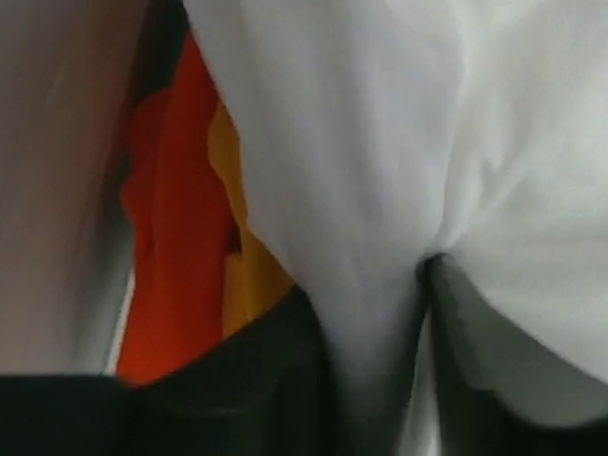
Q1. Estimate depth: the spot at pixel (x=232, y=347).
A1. around 95 mm

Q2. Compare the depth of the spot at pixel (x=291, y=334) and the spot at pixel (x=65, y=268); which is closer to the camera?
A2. the spot at pixel (x=291, y=334)

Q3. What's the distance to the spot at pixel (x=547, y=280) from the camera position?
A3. around 158 mm

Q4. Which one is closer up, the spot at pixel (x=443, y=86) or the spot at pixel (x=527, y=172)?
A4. the spot at pixel (x=443, y=86)

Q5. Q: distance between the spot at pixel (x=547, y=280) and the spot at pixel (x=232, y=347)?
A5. around 96 mm

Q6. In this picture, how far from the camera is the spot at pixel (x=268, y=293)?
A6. around 149 mm

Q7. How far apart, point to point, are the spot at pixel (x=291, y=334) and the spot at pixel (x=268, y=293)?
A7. around 51 mm

